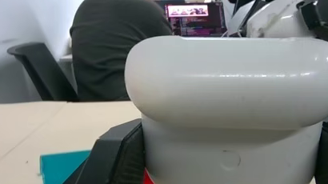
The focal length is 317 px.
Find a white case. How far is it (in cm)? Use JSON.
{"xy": [235, 89], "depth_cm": 7.5}
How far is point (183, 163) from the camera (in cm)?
9.2
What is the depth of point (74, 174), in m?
0.070
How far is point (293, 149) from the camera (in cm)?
8.6
